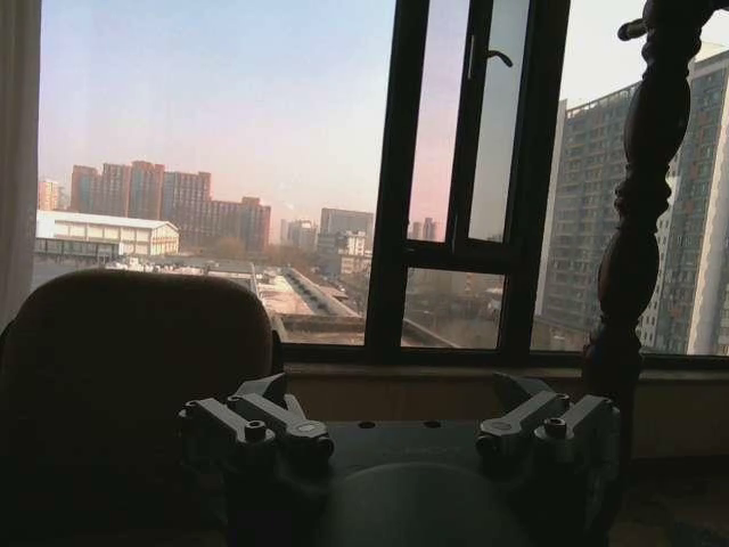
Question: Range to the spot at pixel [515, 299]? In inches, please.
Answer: 64.5 inches

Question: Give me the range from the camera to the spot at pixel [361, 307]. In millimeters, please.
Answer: 1484 millimeters

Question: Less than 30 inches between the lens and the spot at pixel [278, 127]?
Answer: no

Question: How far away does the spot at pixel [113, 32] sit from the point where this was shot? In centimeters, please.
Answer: 118.6 centimeters

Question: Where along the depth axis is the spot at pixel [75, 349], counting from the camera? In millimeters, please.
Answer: 671 millimeters

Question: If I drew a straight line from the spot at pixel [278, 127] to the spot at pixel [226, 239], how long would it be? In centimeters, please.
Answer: 36.9 centimeters

